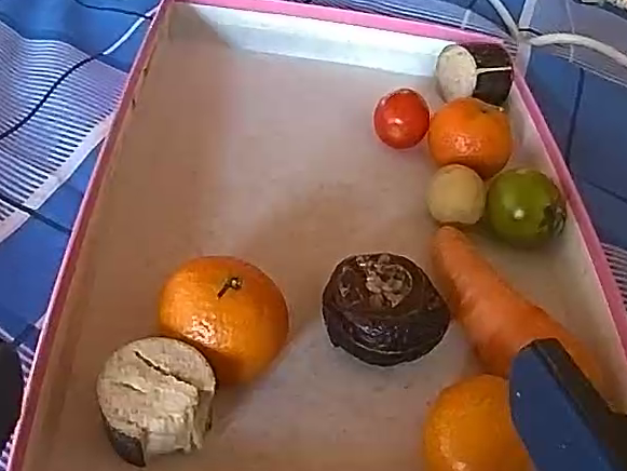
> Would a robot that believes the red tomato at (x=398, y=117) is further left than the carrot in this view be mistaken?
no
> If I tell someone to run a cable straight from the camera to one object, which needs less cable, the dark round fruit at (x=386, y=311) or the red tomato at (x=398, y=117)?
the dark round fruit
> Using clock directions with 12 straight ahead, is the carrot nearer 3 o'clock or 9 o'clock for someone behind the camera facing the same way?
3 o'clock
